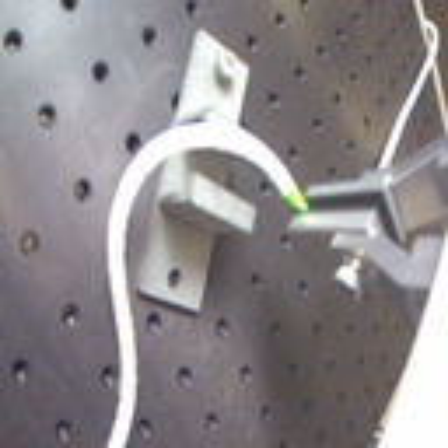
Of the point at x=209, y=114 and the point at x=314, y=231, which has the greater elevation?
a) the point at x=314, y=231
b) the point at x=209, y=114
a)
